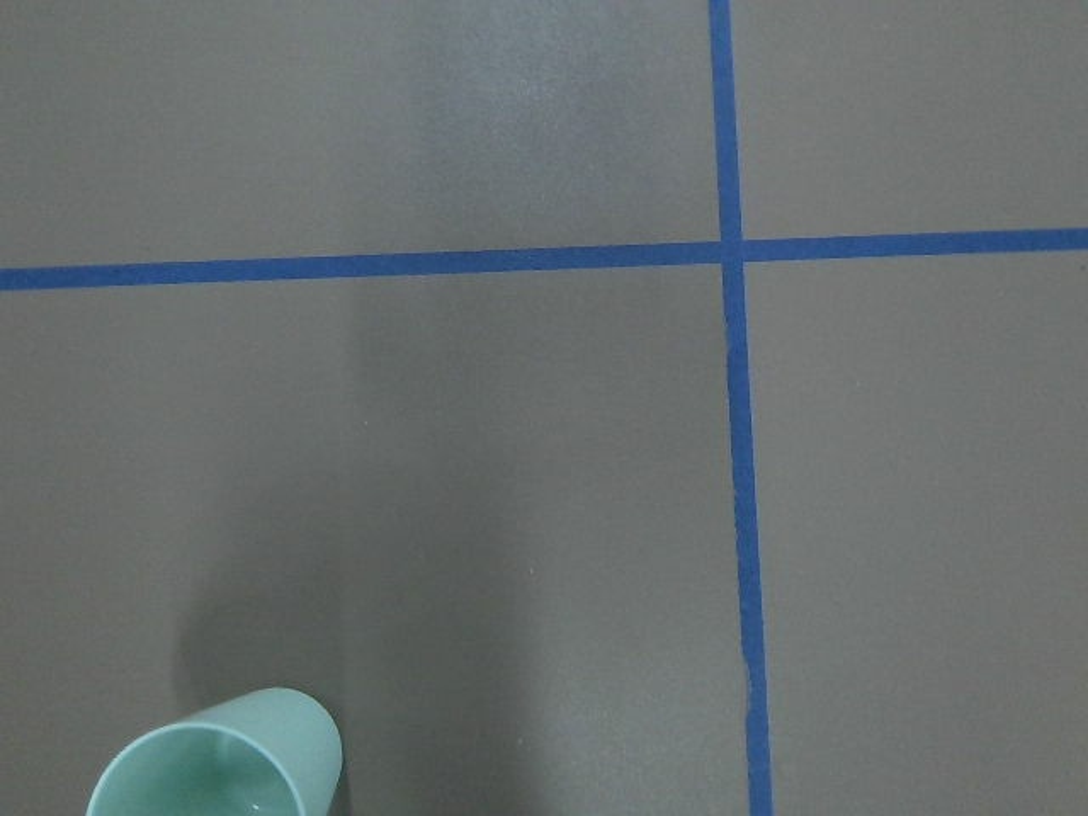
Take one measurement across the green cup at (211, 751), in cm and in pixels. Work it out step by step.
Actual size ≈ 9.0 cm
Edge pixels: (119, 751), (342, 751)
Size in the image = 342 − 119 = 223 px
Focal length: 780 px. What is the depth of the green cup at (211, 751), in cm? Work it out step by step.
Distance from the camera = focal length × actual size / size in the image = 780 × 9.0 / 223 = 31.5 cm
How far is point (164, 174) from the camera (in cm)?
36.8
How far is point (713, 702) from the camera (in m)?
0.350
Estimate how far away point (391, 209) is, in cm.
36.6
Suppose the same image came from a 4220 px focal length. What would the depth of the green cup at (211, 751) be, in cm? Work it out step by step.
Distance from the camera = focal length × actual size / size in the image = 4220 × 9.0 / 223 = 170.3 cm
